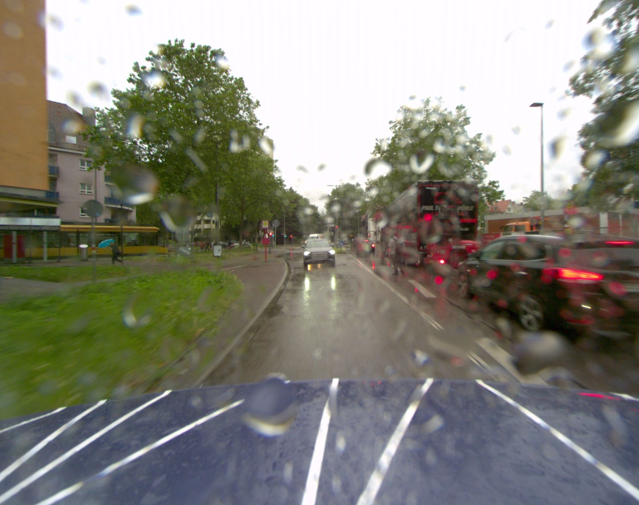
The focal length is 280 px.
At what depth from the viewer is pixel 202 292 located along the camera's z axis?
7.76 m

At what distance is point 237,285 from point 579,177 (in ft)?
54.4

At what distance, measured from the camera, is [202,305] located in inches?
238

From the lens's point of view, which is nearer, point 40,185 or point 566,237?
point 40,185

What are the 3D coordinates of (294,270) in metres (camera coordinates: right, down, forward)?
(-1.32, 0.93, 15.63)

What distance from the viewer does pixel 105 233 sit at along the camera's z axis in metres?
24.7

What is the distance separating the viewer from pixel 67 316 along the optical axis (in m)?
5.64

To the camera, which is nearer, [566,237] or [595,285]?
[595,285]

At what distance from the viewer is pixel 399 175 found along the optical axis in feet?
84.9

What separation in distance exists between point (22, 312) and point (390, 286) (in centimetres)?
899

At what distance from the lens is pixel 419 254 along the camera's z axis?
38.8 ft

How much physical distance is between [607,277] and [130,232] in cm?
3028

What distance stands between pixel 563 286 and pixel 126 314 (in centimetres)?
726

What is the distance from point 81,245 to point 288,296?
23.8m

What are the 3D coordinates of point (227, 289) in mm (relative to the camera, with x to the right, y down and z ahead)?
(-2642, 1062, 8393)

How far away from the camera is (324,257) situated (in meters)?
15.5

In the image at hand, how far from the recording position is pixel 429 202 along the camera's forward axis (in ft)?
38.0

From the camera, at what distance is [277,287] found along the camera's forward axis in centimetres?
1008

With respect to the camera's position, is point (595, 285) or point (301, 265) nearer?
point (595, 285)

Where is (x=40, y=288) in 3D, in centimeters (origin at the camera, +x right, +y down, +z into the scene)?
(-953, 121, 1031)

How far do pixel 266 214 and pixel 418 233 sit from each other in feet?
117

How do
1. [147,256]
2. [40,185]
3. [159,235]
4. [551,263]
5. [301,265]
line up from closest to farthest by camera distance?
1. [551,263]
2. [40,185]
3. [301,265]
4. [147,256]
5. [159,235]

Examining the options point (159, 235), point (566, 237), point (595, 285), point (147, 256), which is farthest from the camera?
point (159, 235)
